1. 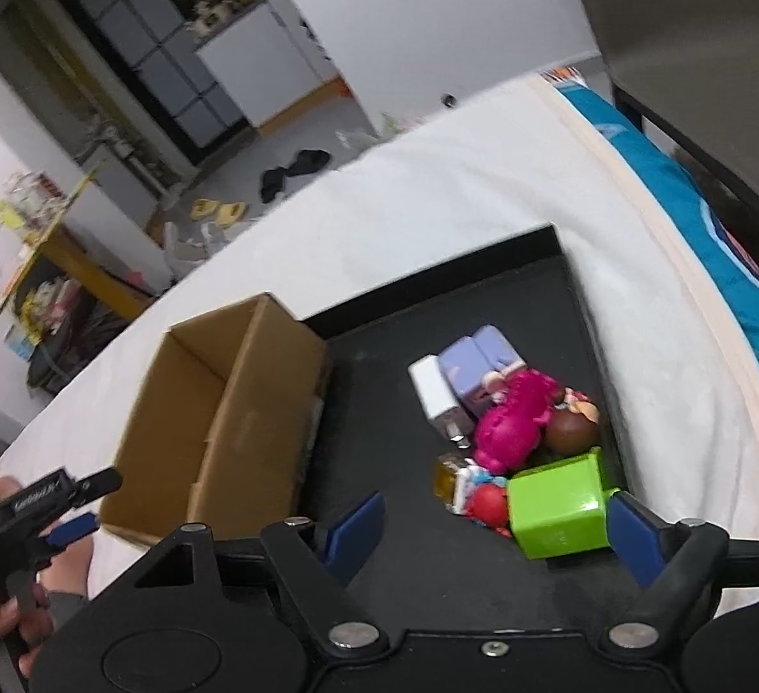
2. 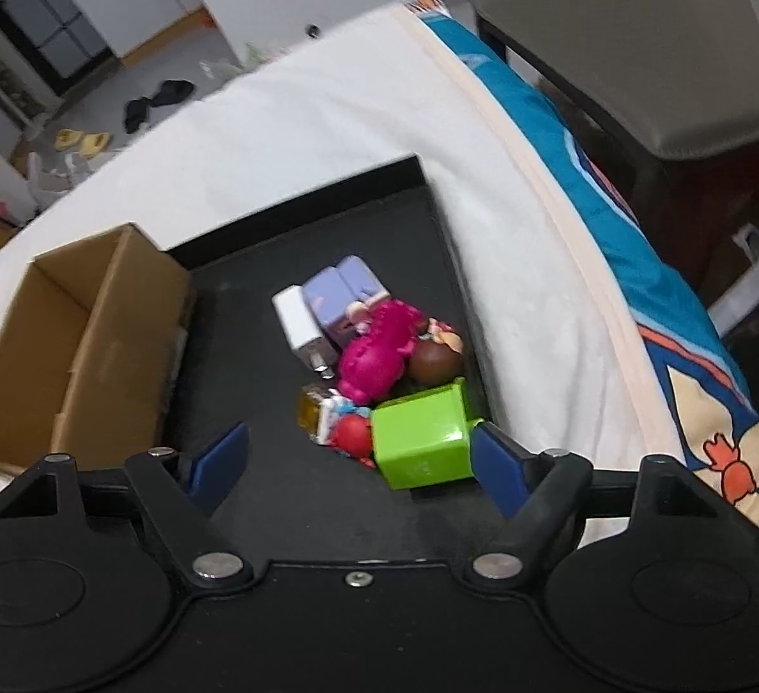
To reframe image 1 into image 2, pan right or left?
right
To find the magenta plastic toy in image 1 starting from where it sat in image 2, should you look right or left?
right
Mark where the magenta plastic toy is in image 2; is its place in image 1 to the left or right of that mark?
right
